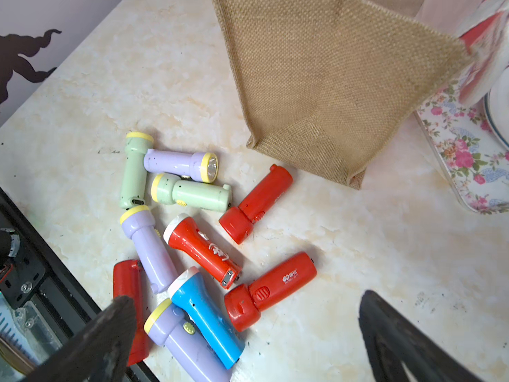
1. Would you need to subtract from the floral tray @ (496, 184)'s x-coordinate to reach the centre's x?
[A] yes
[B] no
A
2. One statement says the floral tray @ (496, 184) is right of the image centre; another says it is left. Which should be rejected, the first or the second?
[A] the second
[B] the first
A
